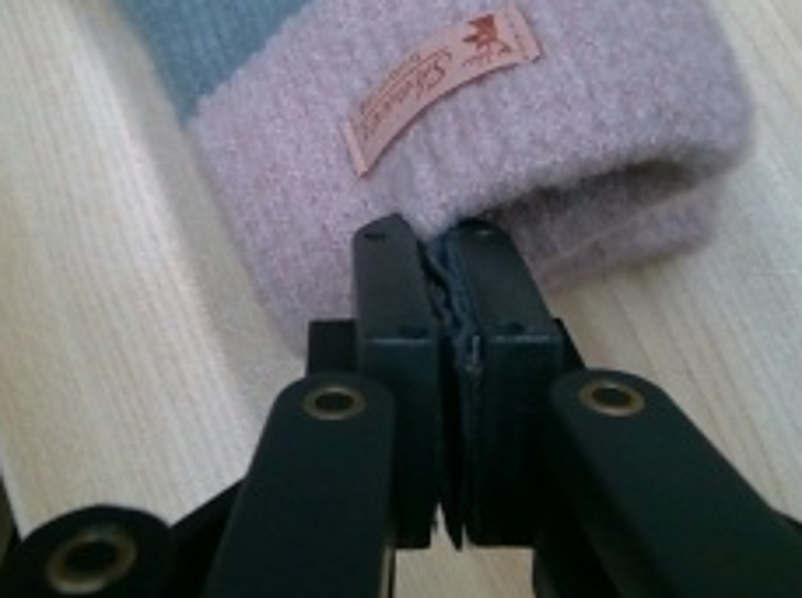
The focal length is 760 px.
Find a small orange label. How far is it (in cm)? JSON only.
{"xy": [443, 82], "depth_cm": 10.6}
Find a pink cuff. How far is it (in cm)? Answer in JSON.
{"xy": [530, 103], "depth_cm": 9.6}
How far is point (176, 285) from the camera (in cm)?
15.8
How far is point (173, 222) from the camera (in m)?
0.161
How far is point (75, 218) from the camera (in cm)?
16.4
